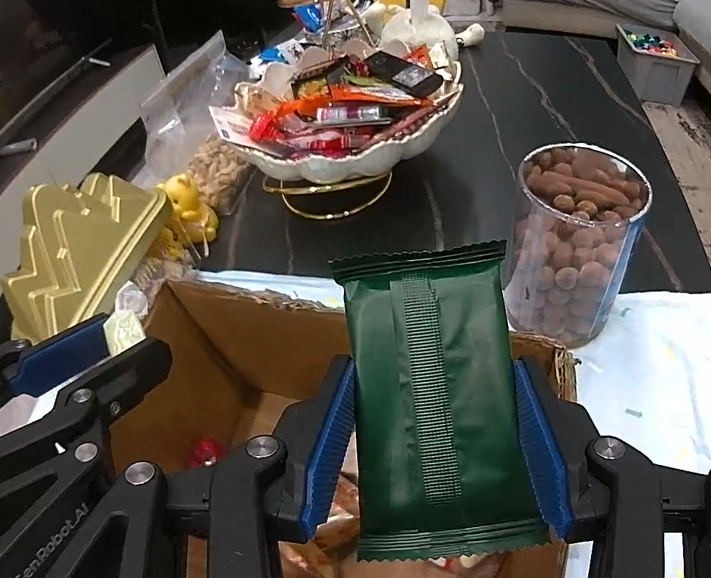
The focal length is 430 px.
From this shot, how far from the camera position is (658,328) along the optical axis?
30.9 cm

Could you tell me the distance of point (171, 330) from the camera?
256mm

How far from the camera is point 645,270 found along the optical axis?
1.164 feet

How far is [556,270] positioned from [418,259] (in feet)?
0.634

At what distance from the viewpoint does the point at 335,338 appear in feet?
0.748

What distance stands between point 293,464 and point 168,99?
504mm

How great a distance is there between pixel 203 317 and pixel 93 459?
18.0 centimetres

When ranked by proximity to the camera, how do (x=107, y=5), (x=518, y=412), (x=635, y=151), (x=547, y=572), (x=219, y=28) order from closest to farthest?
(x=518, y=412)
(x=547, y=572)
(x=635, y=151)
(x=107, y=5)
(x=219, y=28)

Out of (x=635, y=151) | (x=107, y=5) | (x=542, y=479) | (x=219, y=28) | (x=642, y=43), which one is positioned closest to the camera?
(x=542, y=479)

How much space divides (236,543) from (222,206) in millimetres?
507

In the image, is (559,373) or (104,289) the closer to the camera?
(559,373)

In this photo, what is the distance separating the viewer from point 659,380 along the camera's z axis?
0.282 meters

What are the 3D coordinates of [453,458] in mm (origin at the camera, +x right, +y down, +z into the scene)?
(24, 45, 106)

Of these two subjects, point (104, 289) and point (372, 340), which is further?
point (104, 289)

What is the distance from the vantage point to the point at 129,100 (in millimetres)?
1296

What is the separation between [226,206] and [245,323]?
0.318 metres

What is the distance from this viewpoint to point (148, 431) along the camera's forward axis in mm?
237

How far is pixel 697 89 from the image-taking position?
1140 millimetres

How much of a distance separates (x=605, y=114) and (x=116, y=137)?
147.8 cm

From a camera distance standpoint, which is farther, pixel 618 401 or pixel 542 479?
pixel 618 401

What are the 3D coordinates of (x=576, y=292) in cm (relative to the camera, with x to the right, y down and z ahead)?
(15.6, 0.5, 27.7)

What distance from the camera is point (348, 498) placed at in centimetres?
25.8

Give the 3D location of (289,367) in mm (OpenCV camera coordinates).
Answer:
(-45, 52, 284)
